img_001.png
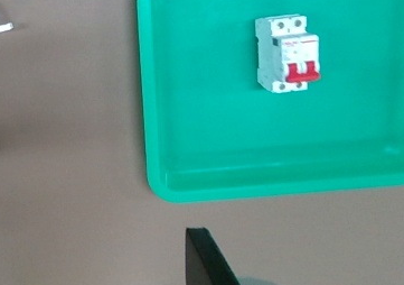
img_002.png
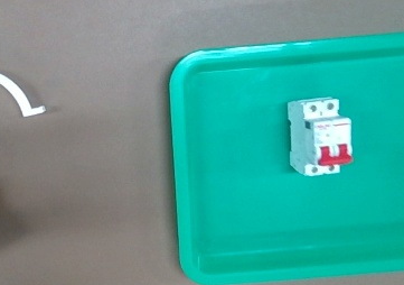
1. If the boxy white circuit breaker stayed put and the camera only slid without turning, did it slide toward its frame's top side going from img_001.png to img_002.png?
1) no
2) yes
2
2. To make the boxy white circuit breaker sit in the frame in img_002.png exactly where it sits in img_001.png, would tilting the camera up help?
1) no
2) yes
1
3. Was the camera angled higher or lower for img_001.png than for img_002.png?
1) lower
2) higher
1
